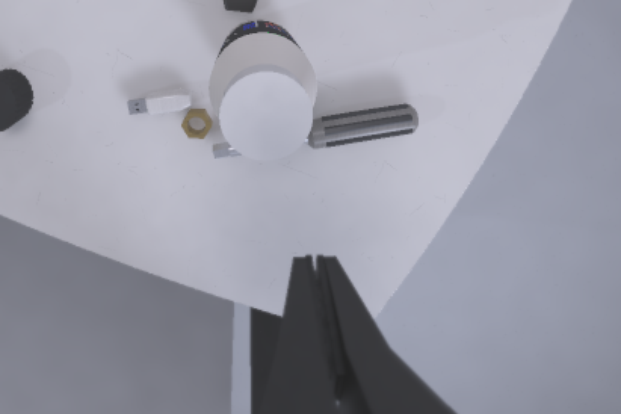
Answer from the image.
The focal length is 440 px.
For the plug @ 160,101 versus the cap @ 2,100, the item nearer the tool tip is the plug.
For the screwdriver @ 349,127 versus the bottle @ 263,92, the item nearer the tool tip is the bottle.
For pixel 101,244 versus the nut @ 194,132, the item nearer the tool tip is the nut @ 194,132.
